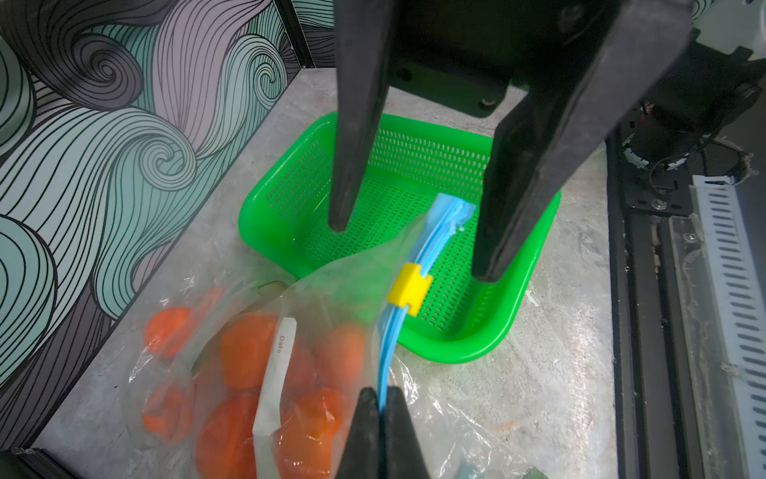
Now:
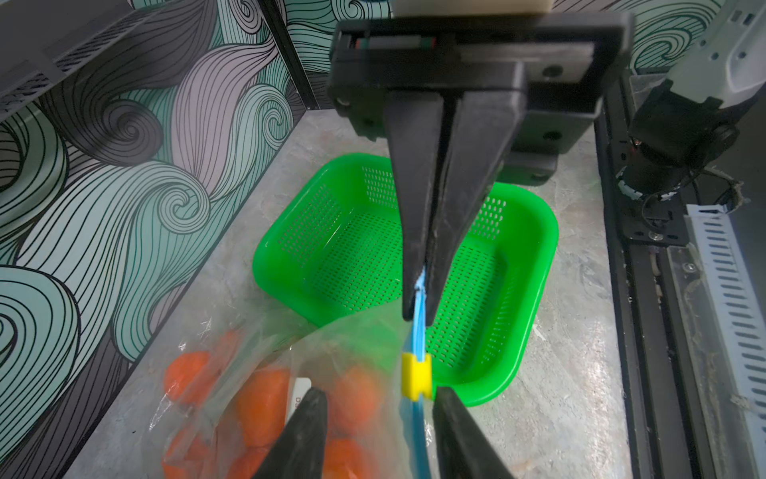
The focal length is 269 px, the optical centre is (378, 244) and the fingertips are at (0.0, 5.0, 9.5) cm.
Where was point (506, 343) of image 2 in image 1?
[498, 303]
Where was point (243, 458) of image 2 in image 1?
[225, 403]
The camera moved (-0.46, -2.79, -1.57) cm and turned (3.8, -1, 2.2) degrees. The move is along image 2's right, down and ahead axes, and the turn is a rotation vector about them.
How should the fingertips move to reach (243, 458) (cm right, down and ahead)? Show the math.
Match in image 1: (225, 403)
Lens distortion: small, but non-square pixels can throw off triangulation
Depth ≈ 25.1 cm
Right of the camera ≈ -12.6 cm
Down from the camera ≈ 18.7 cm
From the fingertips = (right, down, depth) − fingertips = (-12.6, 18.7, 25.1) − (0.0, 5.0, 9.5) = (-12.6, 13.7, 15.6) cm
Would the fingertips close on that exact spot? no
